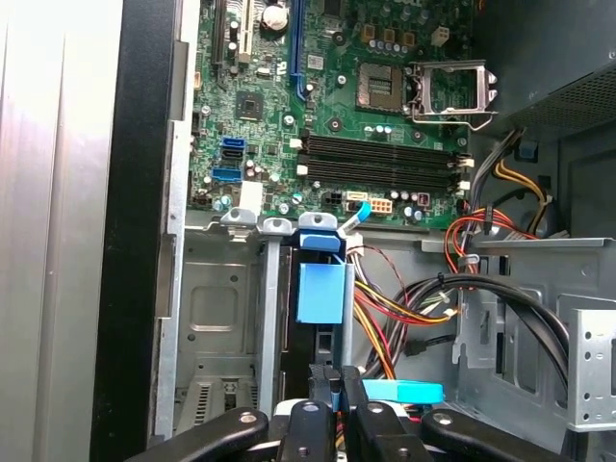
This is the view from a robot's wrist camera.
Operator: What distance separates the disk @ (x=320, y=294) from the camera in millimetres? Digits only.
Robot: 166
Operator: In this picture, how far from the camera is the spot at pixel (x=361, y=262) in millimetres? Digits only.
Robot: 329
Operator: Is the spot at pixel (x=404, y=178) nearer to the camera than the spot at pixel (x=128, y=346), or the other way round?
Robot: spot at pixel (x=128, y=346)
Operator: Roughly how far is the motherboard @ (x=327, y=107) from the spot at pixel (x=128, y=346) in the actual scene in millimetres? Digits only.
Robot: 247
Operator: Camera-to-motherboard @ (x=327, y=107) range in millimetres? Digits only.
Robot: 316
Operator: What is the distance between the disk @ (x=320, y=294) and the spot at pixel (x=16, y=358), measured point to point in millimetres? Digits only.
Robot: 260
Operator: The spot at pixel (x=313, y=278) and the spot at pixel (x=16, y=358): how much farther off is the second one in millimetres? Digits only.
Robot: 116
